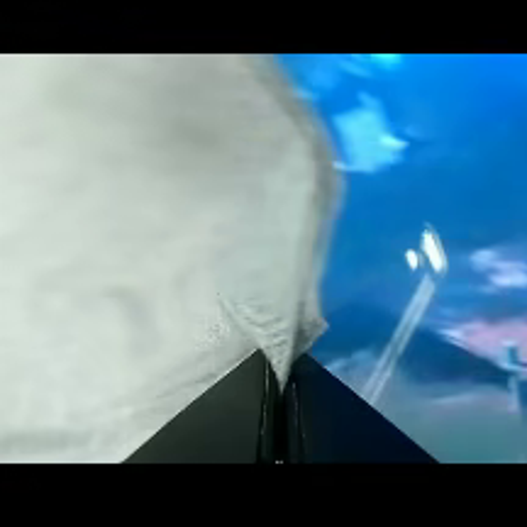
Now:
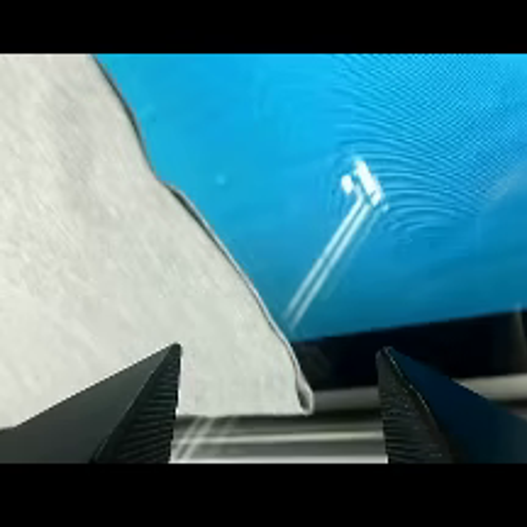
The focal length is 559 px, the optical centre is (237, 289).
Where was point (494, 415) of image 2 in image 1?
on the gripper
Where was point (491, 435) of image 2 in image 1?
on the gripper
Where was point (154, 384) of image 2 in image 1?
on the gripper
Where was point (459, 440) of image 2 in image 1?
on the gripper
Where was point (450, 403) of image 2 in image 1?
on the gripper
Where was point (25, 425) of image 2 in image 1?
on the gripper
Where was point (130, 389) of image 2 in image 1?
on the gripper
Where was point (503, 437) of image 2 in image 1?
on the gripper
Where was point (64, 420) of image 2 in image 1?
on the gripper
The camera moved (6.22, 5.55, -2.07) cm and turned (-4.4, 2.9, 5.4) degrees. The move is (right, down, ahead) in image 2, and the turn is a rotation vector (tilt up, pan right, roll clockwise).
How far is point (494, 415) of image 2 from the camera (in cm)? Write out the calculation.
In image 1: it moves with the camera, so can't triangulate
Estimated depth ≈ 12.2 cm
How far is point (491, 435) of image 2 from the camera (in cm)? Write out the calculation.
In image 1: it moves with the camera, so can't triangulate
Estimated depth ≈ 11.4 cm
